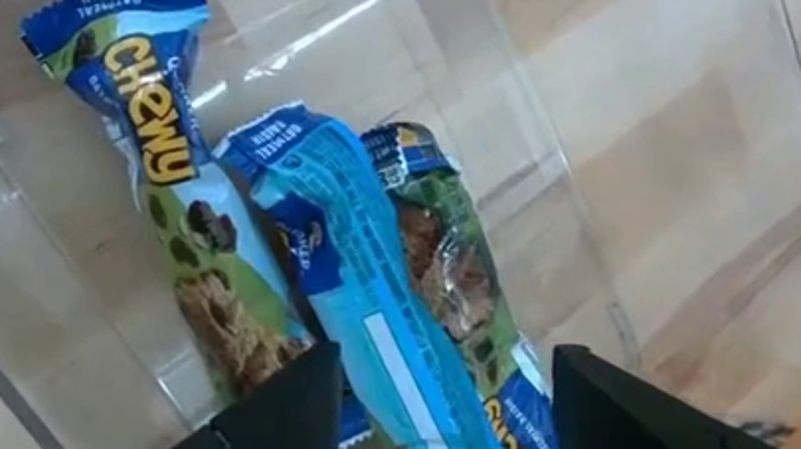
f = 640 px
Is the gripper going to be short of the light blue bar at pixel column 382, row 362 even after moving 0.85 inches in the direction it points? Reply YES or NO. YES
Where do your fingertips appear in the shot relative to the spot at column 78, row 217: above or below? Below
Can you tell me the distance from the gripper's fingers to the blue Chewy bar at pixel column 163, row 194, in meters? Around 0.078 meters
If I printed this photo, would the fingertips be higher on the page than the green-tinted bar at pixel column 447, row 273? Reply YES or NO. NO
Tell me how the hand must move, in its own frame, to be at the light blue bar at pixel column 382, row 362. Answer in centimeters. 1.2 centimeters to the left; 2.6 centimeters down; 4.9 centimeters forward
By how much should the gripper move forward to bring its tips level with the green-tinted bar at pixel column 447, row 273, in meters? Around 0.071 meters
